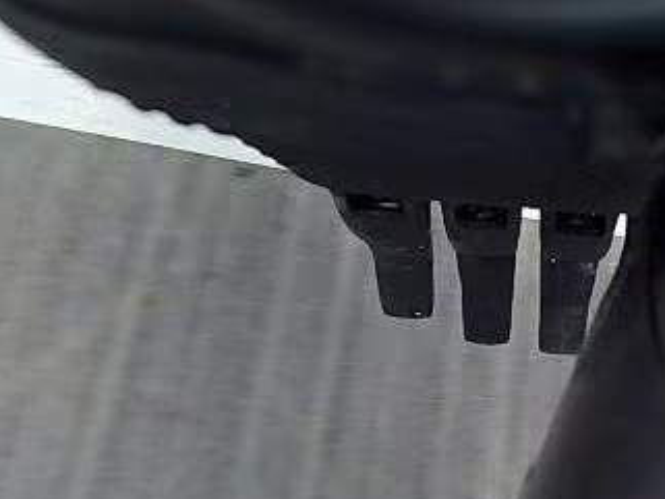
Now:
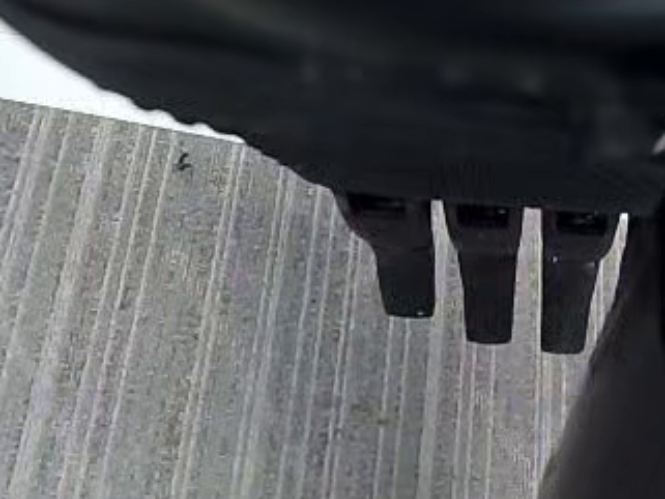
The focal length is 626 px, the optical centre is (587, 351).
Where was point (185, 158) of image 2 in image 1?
hidden
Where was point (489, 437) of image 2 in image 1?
hidden
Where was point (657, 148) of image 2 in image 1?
on the gripper
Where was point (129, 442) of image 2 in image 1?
out of view
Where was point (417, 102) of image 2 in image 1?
on the gripper
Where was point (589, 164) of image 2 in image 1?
on the gripper
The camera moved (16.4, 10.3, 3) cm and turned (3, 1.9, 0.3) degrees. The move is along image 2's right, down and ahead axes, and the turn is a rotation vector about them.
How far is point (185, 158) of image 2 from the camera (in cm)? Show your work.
In image 1: hidden, so can't triangulate
Depth ≈ 62.4 cm
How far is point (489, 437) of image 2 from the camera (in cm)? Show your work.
In image 1: hidden, so can't triangulate
Depth ≈ 64.8 cm
